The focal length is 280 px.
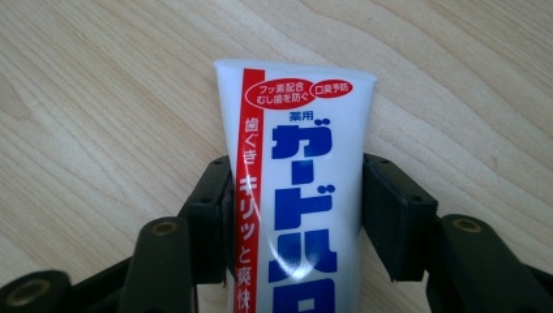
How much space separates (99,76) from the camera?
115 millimetres

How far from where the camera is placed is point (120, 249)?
4.26 inches

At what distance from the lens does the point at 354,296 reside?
8.0 cm

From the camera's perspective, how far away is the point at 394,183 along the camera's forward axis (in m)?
0.074

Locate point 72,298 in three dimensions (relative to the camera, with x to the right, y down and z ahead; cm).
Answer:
(-4.0, 2.8, 5.5)

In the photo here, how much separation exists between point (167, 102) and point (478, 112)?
0.414ft

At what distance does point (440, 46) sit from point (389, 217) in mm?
85

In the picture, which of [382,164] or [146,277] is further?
[382,164]

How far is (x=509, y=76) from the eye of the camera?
0.116m

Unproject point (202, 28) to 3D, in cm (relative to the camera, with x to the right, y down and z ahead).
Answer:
(-3.0, -5.3, 11.7)

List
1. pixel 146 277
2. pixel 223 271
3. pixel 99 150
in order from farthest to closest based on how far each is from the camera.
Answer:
pixel 99 150 > pixel 223 271 > pixel 146 277

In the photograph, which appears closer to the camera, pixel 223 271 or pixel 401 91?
pixel 223 271

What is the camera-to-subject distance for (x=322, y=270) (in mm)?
77

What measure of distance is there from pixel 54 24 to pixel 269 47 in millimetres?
90

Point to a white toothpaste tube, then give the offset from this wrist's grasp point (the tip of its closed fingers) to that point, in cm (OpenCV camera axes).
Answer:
(296, 131), offset (-0.3, -1.4, -3.0)

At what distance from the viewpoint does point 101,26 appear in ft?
0.382

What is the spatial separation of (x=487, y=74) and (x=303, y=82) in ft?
0.282

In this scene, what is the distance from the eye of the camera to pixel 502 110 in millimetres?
115
